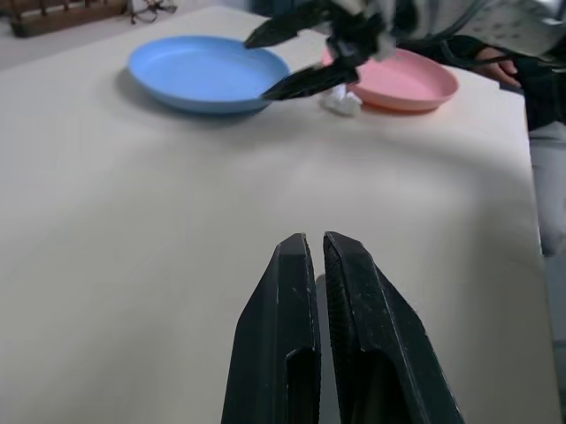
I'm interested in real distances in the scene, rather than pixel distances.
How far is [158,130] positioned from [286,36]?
0.15 metres

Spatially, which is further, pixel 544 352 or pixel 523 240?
pixel 523 240

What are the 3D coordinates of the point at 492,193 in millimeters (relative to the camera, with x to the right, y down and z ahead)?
(208, -20, 345)

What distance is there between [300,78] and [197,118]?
12.2 cm

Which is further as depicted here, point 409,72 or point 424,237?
point 409,72

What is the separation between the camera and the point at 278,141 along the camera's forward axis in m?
0.36

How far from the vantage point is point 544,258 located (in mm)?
291

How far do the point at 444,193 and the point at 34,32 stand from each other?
23.64 inches

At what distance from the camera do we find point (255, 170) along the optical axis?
321mm

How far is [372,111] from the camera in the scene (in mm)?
435

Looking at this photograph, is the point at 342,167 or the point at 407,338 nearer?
the point at 407,338

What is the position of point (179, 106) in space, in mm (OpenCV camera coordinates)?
(-108, -111, 362)

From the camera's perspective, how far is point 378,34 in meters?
0.29

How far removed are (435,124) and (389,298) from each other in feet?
1.39

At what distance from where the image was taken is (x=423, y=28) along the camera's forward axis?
29.2cm

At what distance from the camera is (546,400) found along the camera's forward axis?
0.662 feet

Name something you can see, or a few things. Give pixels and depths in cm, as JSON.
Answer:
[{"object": "small white crumpled scrap", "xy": [340, 103], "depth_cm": 40.1}]

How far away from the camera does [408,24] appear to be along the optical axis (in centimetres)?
29.1
